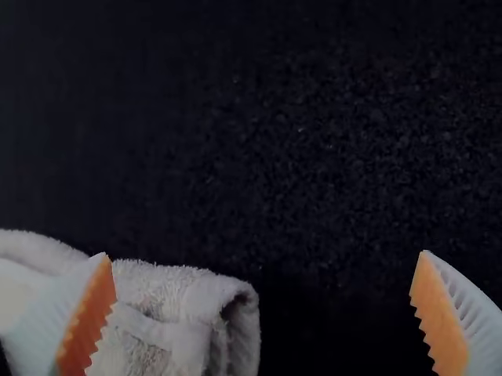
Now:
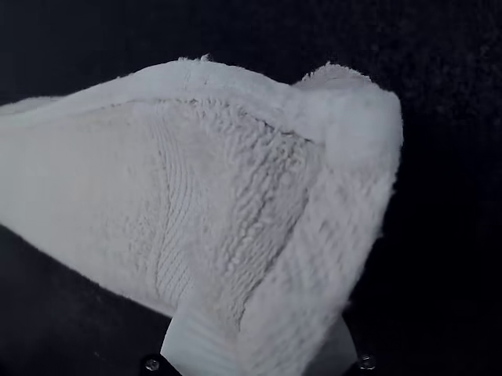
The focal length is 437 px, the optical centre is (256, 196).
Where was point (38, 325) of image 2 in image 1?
out of view
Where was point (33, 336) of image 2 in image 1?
out of view
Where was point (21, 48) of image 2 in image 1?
out of view
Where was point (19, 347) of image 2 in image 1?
out of view
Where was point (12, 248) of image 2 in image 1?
out of view
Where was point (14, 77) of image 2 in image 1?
out of view
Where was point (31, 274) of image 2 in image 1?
out of view
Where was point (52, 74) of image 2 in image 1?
out of view
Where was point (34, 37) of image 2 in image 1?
out of view
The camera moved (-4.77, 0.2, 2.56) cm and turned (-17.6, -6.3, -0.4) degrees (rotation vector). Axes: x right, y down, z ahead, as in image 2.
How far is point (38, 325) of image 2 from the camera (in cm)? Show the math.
Match in image 1: out of view, so can't triangulate
Depth ~ 28.9 cm
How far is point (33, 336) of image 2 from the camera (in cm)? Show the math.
Match in image 1: out of view, so can't triangulate
Depth ~ 30.1 cm
